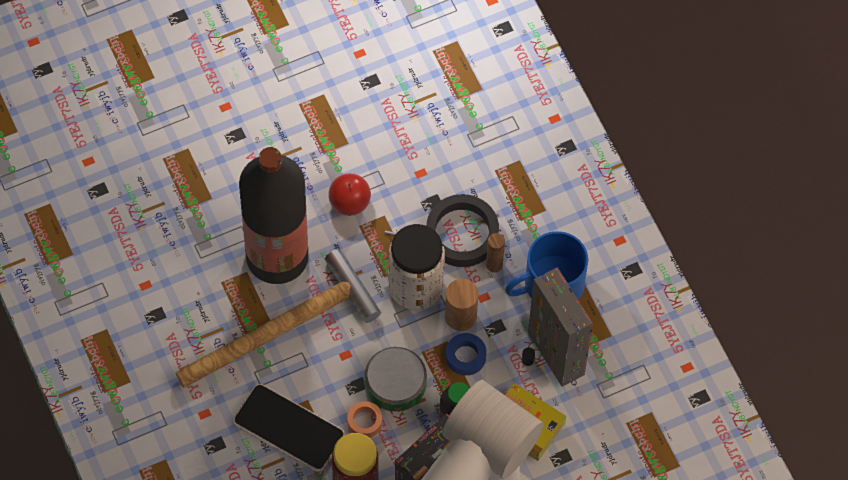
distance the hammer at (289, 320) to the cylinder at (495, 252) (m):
0.3
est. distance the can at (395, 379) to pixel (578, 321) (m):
0.3
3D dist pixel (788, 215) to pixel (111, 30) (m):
1.4
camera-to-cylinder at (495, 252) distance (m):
4.2
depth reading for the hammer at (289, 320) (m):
4.2
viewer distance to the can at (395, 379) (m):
4.2
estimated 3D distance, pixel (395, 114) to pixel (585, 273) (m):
0.4
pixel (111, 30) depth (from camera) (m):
4.5
